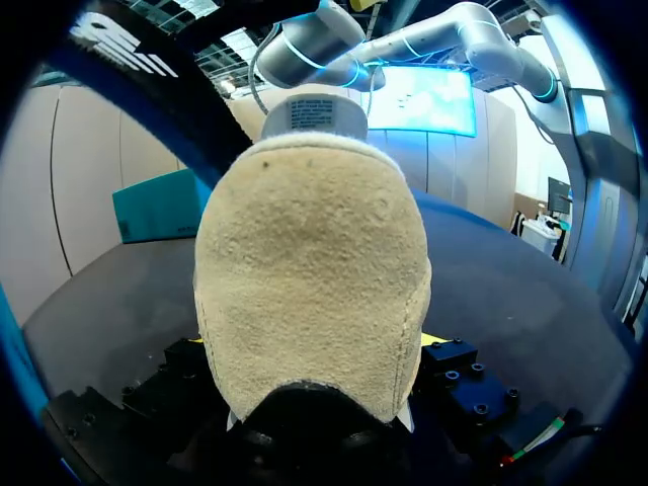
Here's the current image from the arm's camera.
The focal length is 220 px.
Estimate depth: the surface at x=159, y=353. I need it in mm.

~118 millimeters

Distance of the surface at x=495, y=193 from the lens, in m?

~1.872 meters

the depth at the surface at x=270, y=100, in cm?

~209.3 centimeters

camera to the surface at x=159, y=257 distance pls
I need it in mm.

~295 millimeters

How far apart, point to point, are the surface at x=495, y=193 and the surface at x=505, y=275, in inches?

~101.7 inches

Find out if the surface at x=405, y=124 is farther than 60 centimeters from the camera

Yes

